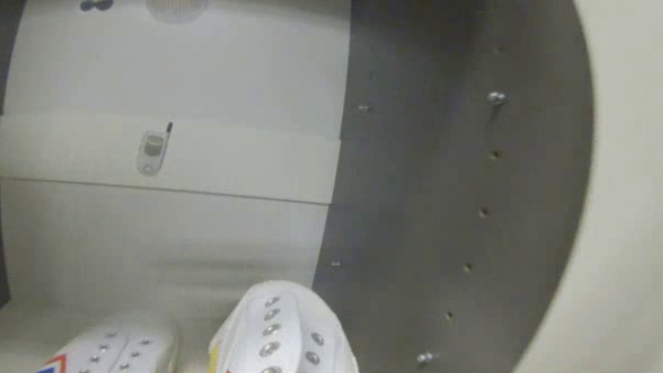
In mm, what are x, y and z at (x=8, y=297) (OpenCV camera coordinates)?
(-342, 129, 255)

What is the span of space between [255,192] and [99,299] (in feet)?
0.700

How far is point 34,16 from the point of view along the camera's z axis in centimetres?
23.5

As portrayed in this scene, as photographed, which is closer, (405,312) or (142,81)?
(405,312)

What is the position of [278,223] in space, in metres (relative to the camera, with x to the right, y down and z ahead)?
(-0.052, 0.042, 0.358)

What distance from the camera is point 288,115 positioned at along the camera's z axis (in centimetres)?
34.6

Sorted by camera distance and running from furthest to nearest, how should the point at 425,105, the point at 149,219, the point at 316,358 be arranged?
1. the point at 149,219
2. the point at 425,105
3. the point at 316,358

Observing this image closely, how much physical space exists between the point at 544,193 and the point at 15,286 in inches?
18.37

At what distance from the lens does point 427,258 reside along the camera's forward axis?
22.3 cm

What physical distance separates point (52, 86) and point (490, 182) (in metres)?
0.368

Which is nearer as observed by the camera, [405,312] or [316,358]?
[316,358]

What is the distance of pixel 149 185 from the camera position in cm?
30.8

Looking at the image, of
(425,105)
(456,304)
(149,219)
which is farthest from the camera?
(149,219)

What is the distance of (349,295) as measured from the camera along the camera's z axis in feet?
1.001

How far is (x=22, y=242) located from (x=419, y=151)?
0.382 m

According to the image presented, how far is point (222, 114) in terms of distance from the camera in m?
0.324

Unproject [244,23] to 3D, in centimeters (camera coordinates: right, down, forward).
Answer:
(-7.3, -18.7, 31.7)

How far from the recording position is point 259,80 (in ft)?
1.086

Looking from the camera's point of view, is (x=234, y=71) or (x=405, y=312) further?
(x=234, y=71)

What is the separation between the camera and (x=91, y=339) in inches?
8.12

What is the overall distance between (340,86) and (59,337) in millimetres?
395

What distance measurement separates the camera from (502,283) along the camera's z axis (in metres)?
0.164

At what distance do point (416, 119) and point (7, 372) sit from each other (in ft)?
1.261
